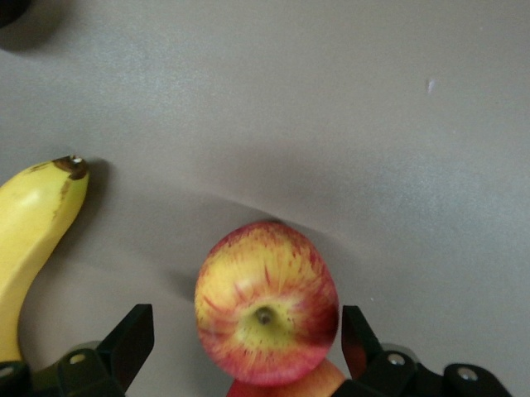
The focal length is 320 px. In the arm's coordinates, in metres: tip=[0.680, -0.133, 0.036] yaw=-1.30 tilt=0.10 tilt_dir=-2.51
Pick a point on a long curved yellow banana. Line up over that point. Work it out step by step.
Long curved yellow banana: at (29, 240)
Where the gripper would land: (247, 323)
Error right in the picture ≈ -0.108 m
Error up in the picture ≈ 0.045 m
Picture right, in the arm's axes = (cos(yaw), sin(yaw)) = (cos(-1.30), sin(-1.30)) = (0.267, -0.964)
Picture up, in the arm's axes = (-sin(yaw), cos(yaw)) = (0.964, 0.267)
Move = error right × picture right + error up × picture up = -0.108 × (0.267, -0.964) + 0.045 × (0.964, 0.267) = (0.015, 0.116) m
Goal = tip + move = (0.680, -0.133) + (0.015, 0.116) = (0.695, -0.017) m
Length of the move = √(0.015² + 0.116²) = 0.117 m
Lined up before moving (within 0.02 m)? 0.117 ≥ 0.02, so no
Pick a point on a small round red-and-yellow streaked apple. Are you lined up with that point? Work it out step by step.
Small round red-and-yellow streaked apple: at (267, 313)
Where the gripper would land: (247, 323)
Error right in the picture ≈ 0.009 m
Error up in the picture ≈ 0.017 m
Picture right, in the arm's axes = (cos(yaw), sin(yaw)) = (cos(-1.30), sin(-1.30)) = (0.267, -0.964)
Picture up, in the arm's axes = (-sin(yaw), cos(yaw)) = (0.964, 0.267)
Move = error right × picture right + error up × picture up = 0.009 × (0.267, -0.964) + 0.017 × (0.964, 0.267) = (0.019, -0.004) m
Goal = tip + move = (0.680, -0.133) + (0.019, -0.004) = (0.699, -0.137) m
Length of the move = √(0.019² + (-0.004)²) = 0.019 m
Lined up (within 0.02 m)? 0.019 < 0.02, so yes
